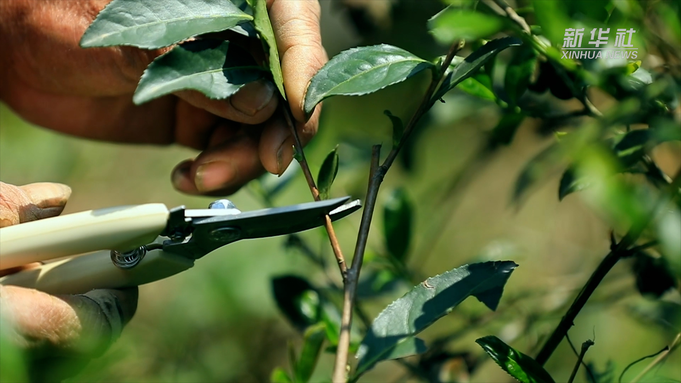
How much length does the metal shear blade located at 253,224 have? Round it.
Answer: Roughly 0.07 metres.
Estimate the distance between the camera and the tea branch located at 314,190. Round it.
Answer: The depth is 0.33 metres.
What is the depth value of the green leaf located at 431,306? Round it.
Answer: It's about 0.29 metres away.
